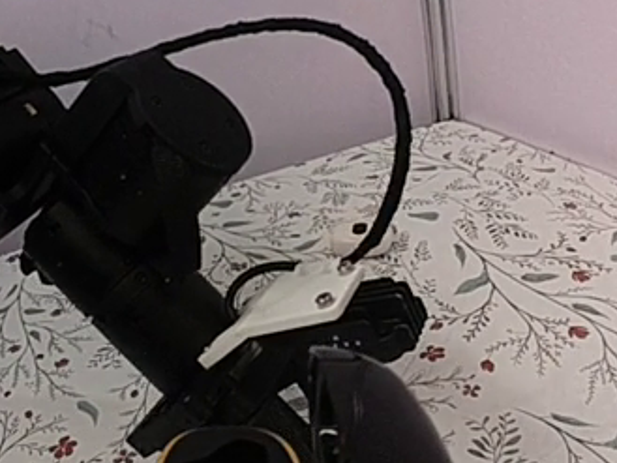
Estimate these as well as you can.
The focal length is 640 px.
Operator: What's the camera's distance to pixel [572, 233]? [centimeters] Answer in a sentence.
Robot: From the viewpoint of this photo, pixel [572, 233] is 54 cm away.
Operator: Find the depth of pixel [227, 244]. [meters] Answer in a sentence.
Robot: In camera coordinates, pixel [227, 244] has a depth of 0.60 m.
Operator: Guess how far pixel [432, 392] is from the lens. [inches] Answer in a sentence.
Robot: The distance between the lens and pixel [432, 392] is 15 in.
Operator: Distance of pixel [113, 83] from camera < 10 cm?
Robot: Nope.
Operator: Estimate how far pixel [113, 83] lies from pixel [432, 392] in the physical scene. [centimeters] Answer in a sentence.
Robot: Taking depth into account, pixel [432, 392] and pixel [113, 83] are 26 cm apart.
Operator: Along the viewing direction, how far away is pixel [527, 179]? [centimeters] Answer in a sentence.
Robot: In camera coordinates, pixel [527, 179] has a depth of 65 cm.
